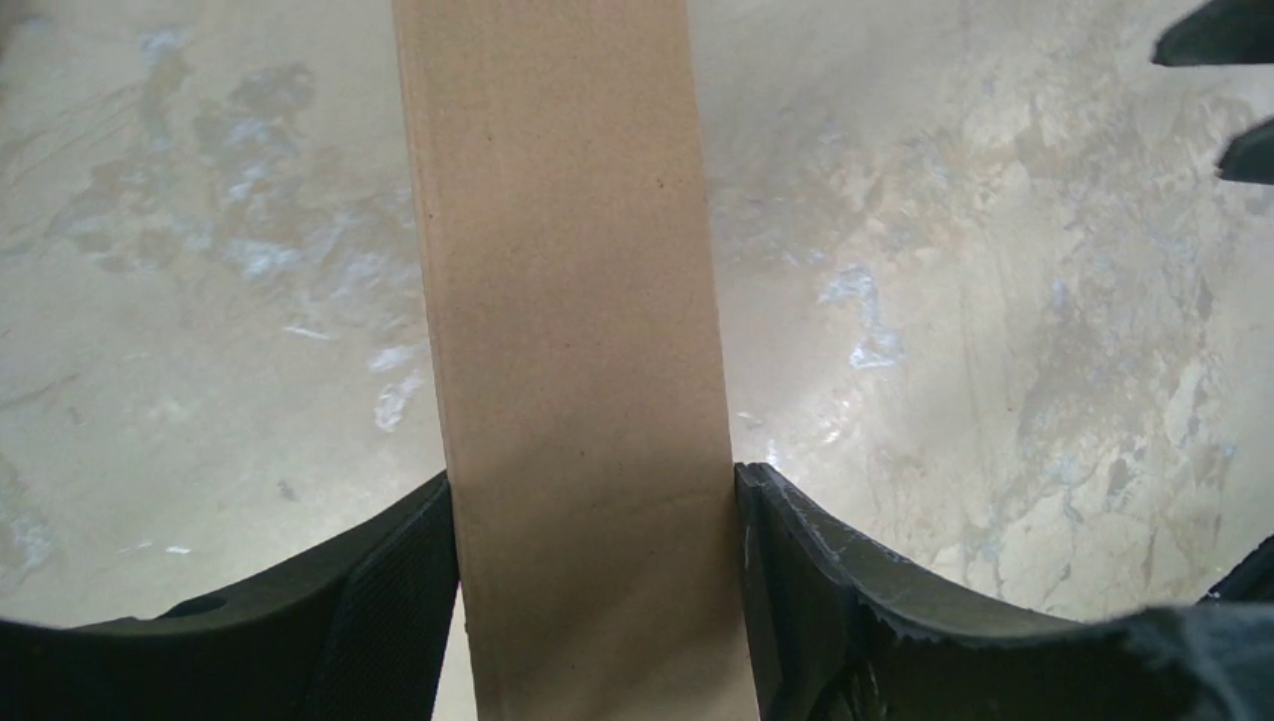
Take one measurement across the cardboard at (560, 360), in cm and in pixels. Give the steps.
Real size ~ 5.8 cm
Edges: (437, 374), (719, 344)
Apparent size = sqrt((719 - 437)**2 + (374 - 344)**2) = 284 px
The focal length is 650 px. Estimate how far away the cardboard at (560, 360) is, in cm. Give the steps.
Distance = focal length * real size / apparent size = 650 * 5.8 / 284 = 13.3 cm
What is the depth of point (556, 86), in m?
0.13
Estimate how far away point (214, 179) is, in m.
0.29
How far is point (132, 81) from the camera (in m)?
0.28
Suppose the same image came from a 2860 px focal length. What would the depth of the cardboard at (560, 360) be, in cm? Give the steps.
Distance = focal length * real size / apparent size = 2860 * 5.8 / 284 = 58.4 cm
